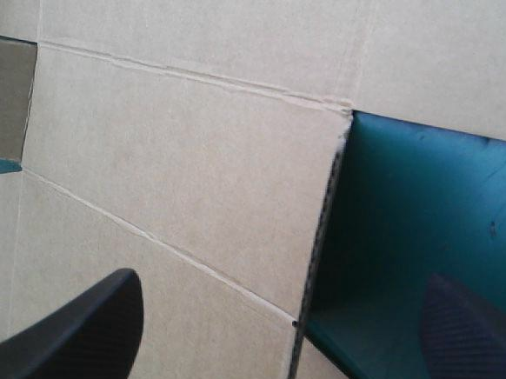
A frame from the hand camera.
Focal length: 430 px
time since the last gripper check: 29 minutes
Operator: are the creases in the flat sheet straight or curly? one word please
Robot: straight
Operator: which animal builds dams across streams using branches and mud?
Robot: a beaver
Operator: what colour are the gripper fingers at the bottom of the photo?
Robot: black or very dark
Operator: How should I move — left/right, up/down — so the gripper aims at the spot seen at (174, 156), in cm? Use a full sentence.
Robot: For a straight-on approach to the spot seen at (174, 156), shift the end effector 6.2 centimetres to the left and 0.2 centimetres up.
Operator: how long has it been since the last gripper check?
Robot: 29 minutes
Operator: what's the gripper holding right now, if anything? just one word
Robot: nothing
